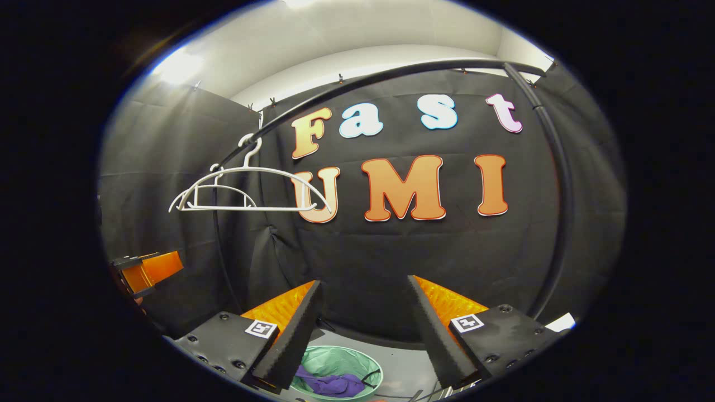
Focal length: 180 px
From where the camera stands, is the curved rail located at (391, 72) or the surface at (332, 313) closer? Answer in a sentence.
For the curved rail located at (391, 72) versus the surface at (332, 313), closer to the camera is the curved rail located at (391, 72).
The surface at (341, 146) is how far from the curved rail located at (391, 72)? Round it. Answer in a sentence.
A string stretched from the curved rail located at (391, 72) to the surface at (341, 146) would measure 30 inches.
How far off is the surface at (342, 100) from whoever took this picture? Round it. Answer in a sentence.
The surface at (342, 100) has a depth from the camera of 36 inches.
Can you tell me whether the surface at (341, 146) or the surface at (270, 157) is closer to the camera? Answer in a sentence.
Depth-wise, of the surface at (341, 146) and the surface at (270, 157), the nearer is the surface at (341, 146).
